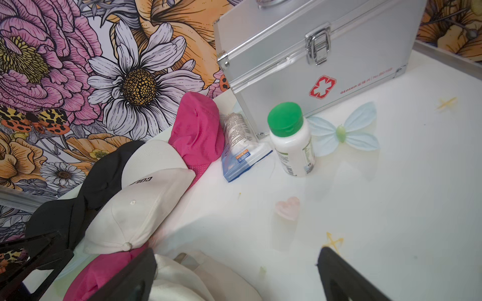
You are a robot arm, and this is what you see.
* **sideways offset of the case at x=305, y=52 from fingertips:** right 9.2 cm
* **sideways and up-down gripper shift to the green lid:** right 5.5 cm, up 4.0 cm
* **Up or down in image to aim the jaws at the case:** up
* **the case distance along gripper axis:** 20.4 cm
